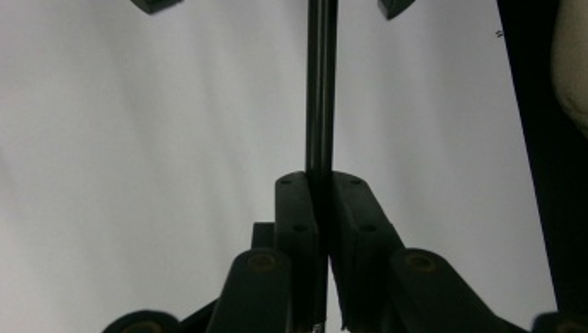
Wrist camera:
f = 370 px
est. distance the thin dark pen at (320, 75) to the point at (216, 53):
4.7 in
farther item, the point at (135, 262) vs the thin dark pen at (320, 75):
the point at (135, 262)
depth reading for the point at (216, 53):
7.4 in
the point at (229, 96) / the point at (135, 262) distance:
4.3 in
